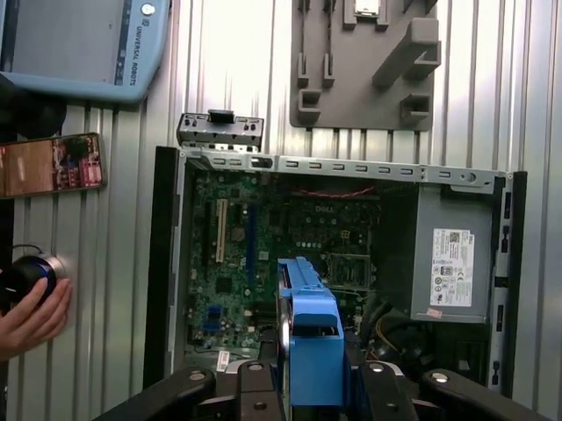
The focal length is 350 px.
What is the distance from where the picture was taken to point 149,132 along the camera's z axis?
0.49m

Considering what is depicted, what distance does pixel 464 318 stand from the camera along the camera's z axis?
1.147 ft

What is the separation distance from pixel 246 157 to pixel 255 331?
0.862 ft

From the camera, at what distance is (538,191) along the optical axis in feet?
1.68

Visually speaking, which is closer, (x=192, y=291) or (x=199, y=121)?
(x=199, y=121)

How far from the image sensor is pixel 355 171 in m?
0.33

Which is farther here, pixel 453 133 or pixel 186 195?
pixel 453 133

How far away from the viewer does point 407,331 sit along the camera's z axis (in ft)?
1.64

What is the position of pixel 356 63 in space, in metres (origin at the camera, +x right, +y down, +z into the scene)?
(0.109, -0.217, 0.496)

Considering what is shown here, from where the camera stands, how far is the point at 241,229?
0.48 metres

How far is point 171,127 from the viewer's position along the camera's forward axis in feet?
1.62

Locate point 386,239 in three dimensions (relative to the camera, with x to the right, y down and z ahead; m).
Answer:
(0.132, 0.031, 0.432)

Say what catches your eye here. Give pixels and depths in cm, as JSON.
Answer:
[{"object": "pendant", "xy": [89, 45], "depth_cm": 46.3}, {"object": "phone", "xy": [48, 163], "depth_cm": 48.0}, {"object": "blue carrier", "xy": [312, 343], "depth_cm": 13.4}]

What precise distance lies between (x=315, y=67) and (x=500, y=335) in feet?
1.31

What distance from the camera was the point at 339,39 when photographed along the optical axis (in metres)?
0.49

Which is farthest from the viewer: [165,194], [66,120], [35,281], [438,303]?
[66,120]

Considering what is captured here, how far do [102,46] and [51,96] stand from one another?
0.10 meters

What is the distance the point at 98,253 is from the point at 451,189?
0.46 meters
